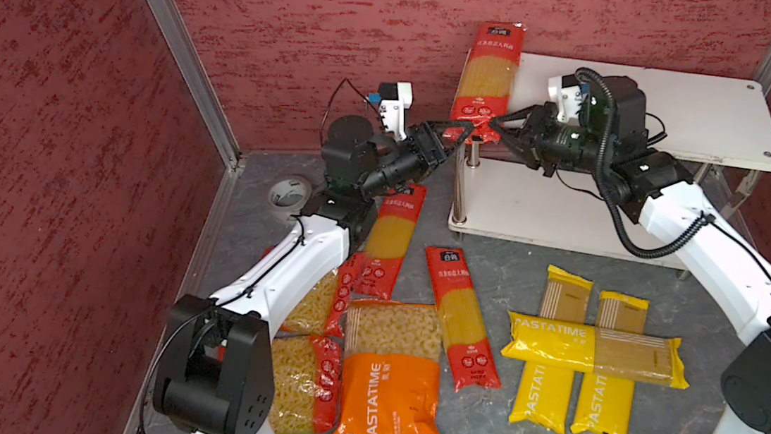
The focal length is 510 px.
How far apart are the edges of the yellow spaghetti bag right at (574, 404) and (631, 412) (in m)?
0.098
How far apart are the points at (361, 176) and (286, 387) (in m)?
0.419
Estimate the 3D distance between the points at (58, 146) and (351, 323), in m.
0.517
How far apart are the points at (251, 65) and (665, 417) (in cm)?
103.9
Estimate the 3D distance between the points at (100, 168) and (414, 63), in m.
0.590
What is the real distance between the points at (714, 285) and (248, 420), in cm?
47.6
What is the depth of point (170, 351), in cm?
47.0
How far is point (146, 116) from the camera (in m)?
0.933
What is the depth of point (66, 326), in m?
0.742
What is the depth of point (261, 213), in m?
1.109
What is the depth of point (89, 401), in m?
0.794
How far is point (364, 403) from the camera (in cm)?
82.8
